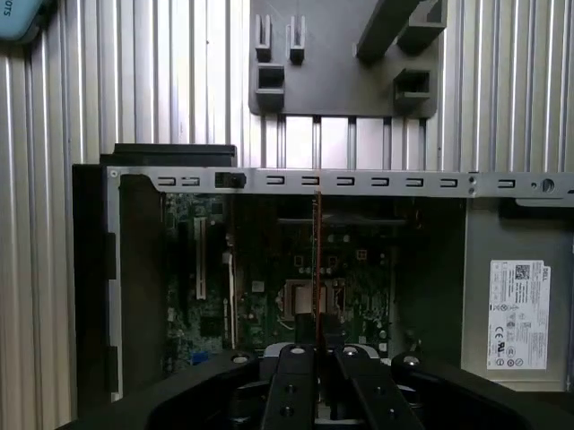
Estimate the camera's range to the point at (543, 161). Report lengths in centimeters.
About 39.3 centimeters from the camera.
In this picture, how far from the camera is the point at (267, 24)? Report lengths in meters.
It's 0.354 meters away.
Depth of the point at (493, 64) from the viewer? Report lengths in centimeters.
38.8 centimeters or so.
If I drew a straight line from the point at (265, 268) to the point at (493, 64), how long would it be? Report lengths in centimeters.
Estimated: 33.9 centimeters.
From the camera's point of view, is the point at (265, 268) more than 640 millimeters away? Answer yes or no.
no
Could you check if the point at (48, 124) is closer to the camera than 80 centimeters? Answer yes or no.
yes
